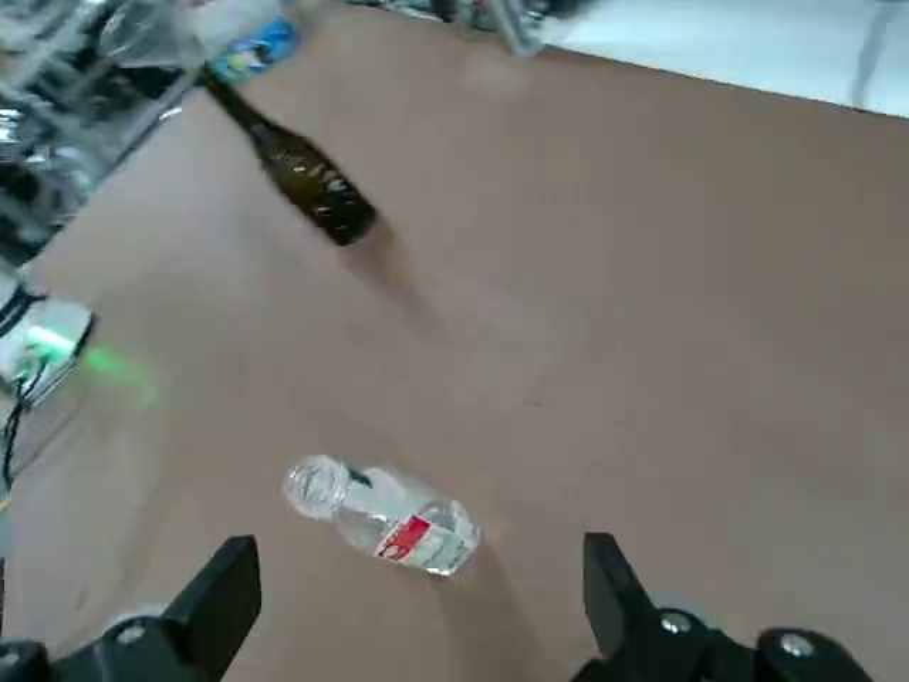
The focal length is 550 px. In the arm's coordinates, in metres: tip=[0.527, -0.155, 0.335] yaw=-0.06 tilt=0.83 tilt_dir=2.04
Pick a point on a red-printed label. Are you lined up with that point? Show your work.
Red-printed label: pixel (408, 533)
Spot straight below the gripper: (669, 631)
Gap right in the image ≈ -0.160 m
Gap up in the image ≈ 0.070 m
Image right, in the arm's axes = (cos(yaw), sin(yaw)) = (cos(-0.06), sin(-0.06)) = (0.998, -0.060)
Image up, in the arm's axes = (-sin(yaw), cos(yaw)) = (0.060, 0.998)
Move = gap right × image right + gap up × image up = -0.160 × (0.998, -0.060) + 0.070 × (0.060, 0.998) = (-0.155, 0.079) m
Goal = tip + move = (0.527, -0.155) + (-0.155, 0.079) = (0.372, -0.076) m
Distance to move = √((-0.155)² + 0.079²) = 0.174 m
Lined up (within 0.02 m)? 0.174 ≥ 0.02, so no
